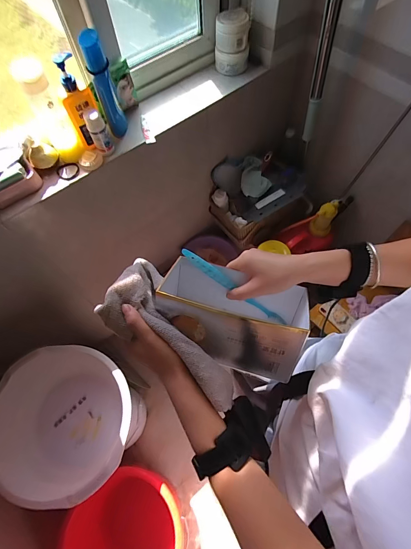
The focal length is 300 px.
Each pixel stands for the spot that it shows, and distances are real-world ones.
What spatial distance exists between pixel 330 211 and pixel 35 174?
2.937ft

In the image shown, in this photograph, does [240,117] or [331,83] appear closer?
[331,83]

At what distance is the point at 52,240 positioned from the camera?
0.978 meters

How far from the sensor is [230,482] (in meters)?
0.287

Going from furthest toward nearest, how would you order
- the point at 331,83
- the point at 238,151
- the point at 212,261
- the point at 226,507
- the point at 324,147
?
the point at 212,261 → the point at 238,151 → the point at 324,147 → the point at 331,83 → the point at 226,507

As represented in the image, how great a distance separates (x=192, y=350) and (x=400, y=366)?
7.81 inches

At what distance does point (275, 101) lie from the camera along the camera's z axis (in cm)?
100.8

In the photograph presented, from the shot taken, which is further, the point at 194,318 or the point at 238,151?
the point at 238,151

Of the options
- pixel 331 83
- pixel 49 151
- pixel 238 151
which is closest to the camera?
pixel 49 151

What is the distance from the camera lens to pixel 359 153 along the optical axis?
0.984 metres

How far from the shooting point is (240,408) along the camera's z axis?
1.188ft

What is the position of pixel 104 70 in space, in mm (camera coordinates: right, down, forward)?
(-217, -440, 640)

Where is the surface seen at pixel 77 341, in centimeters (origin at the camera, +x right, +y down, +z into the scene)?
(-47.4, 24.7, 110.2)

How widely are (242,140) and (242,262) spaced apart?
85.3 centimetres

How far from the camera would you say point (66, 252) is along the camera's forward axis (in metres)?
1.009

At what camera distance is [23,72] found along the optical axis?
0.559m

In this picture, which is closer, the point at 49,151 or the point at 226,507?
the point at 226,507

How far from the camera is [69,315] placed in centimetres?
106.8

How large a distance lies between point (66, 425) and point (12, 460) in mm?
156

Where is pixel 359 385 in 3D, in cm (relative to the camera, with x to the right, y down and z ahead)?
(15.2, 11.0, 29.3)

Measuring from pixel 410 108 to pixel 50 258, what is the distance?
44.03 inches

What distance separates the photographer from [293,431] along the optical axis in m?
0.397

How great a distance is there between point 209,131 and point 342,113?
1.392ft
